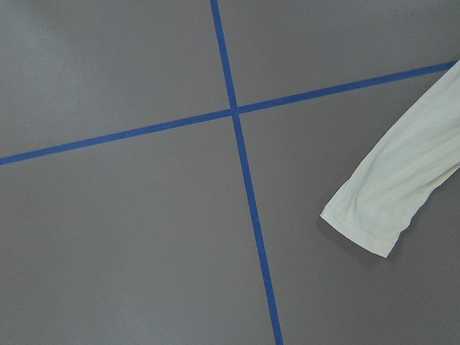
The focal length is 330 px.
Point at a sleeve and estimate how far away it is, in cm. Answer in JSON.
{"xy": [415, 156], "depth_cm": 42.9}
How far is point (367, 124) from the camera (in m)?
0.445
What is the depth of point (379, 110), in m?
0.444
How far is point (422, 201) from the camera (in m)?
0.425
